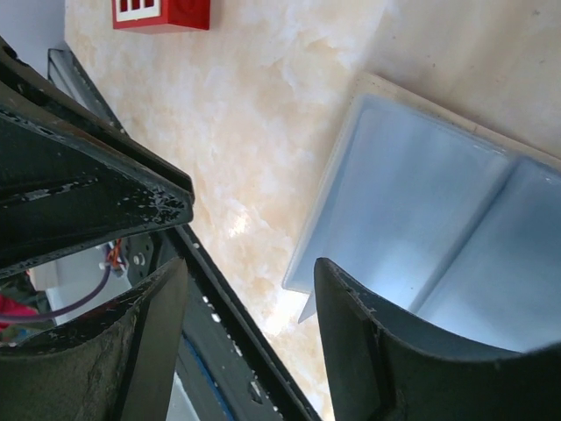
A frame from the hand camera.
To be in line with the red block at [150, 19], the fingertips should slide 7.0 cm to the left.
